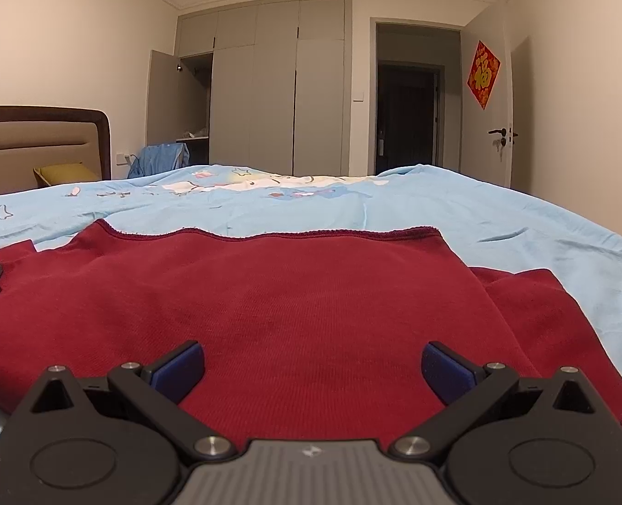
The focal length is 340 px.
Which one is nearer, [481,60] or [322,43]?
[481,60]

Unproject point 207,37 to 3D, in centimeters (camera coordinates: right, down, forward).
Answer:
(-104.6, -219.3, 282.7)

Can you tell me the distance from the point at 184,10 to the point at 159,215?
3566 millimetres

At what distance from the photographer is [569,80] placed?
1.464 meters

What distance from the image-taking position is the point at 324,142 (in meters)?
2.905

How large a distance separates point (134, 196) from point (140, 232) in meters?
0.687

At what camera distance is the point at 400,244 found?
0.302 metres

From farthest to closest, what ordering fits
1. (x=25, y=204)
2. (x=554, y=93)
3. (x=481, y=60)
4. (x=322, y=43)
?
1. (x=322, y=43)
2. (x=481, y=60)
3. (x=554, y=93)
4. (x=25, y=204)

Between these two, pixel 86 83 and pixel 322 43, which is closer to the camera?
pixel 86 83

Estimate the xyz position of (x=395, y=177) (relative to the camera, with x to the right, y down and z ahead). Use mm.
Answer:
(354, -318, 1371)

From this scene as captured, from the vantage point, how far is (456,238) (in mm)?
403

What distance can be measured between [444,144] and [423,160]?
0.443 meters

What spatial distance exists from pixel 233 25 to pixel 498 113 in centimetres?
255.8

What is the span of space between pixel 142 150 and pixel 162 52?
1.078 metres

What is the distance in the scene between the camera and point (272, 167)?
3026 millimetres

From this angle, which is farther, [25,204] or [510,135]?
[510,135]

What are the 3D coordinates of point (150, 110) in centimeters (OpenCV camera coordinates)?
(-151.8, -135.7, 275.5)

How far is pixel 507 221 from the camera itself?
0.476 meters

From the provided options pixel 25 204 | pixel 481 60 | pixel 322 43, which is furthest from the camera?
pixel 322 43

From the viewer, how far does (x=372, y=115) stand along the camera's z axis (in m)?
2.788

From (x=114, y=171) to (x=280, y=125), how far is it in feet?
4.973

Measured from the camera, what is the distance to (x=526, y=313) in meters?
0.182

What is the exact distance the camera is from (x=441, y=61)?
347.1 centimetres
